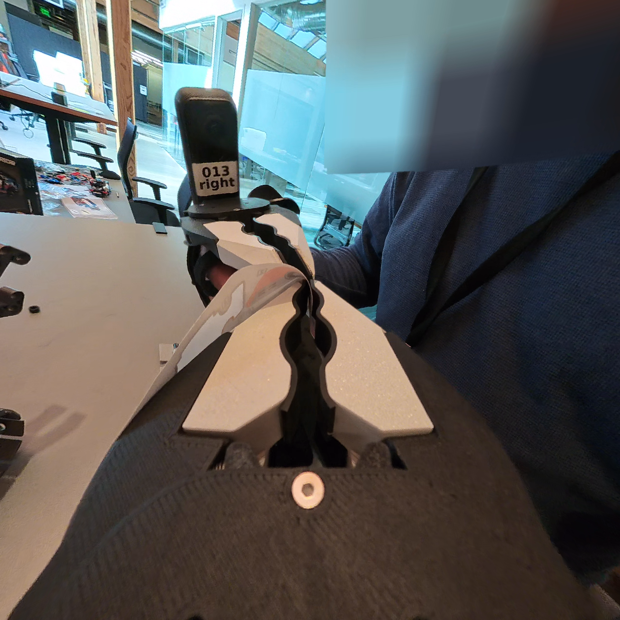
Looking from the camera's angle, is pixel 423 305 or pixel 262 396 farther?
pixel 423 305

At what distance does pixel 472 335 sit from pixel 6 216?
613 mm

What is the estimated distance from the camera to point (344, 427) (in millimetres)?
69

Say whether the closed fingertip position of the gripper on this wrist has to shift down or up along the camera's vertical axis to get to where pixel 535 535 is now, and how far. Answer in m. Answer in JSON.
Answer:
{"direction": "down", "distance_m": 0.056}

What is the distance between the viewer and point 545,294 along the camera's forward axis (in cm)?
18.0

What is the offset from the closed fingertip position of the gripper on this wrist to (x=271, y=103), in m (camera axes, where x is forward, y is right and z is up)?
(2.842, -0.444, 2.358)

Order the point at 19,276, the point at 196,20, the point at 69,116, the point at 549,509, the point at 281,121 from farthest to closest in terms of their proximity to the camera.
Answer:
the point at 196,20, the point at 281,121, the point at 69,116, the point at 19,276, the point at 549,509

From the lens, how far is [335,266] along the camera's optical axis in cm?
37.7

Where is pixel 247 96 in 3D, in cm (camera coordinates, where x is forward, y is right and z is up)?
(333.0, -80.4, 273.9)

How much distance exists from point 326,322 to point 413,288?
19.9cm

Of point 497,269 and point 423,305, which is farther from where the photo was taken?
point 423,305

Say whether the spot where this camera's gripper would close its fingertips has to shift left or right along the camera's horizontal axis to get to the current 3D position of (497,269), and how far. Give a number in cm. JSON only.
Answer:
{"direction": "right", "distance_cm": 14.7}

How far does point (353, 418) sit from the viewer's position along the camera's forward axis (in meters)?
0.066

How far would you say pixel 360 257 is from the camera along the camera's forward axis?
40.5cm

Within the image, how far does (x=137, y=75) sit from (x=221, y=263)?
7.108 meters

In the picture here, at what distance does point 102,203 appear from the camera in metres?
1.517

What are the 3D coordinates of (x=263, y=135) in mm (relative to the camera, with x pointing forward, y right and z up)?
(3215, -577, 2153)

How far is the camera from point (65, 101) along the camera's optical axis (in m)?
1.816

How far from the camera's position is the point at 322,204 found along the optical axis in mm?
3274

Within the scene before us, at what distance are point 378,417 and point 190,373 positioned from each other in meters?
0.056

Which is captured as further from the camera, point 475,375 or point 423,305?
point 423,305

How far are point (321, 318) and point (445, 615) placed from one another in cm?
7.8

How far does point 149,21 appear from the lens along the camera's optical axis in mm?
4759

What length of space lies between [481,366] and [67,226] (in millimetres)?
577

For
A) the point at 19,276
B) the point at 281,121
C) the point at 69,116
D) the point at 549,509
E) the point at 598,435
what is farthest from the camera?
the point at 281,121

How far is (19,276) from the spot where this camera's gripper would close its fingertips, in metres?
0.346

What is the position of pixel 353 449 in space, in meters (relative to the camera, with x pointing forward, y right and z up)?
(0.074, 0.012, -0.039)
